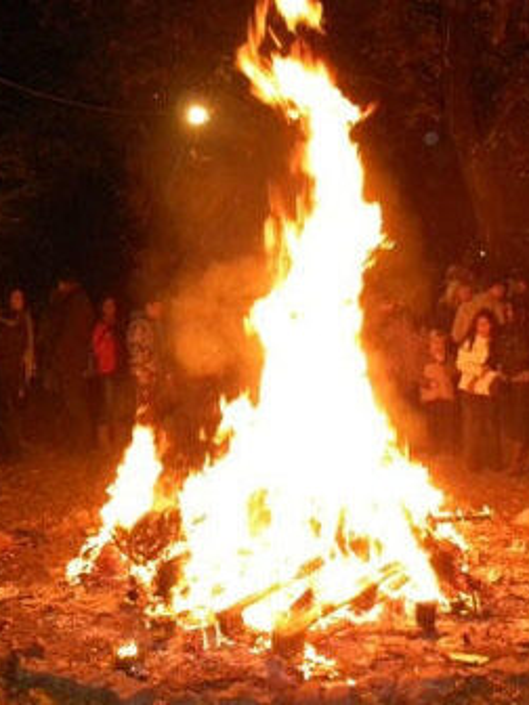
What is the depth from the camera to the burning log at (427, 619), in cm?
721.5
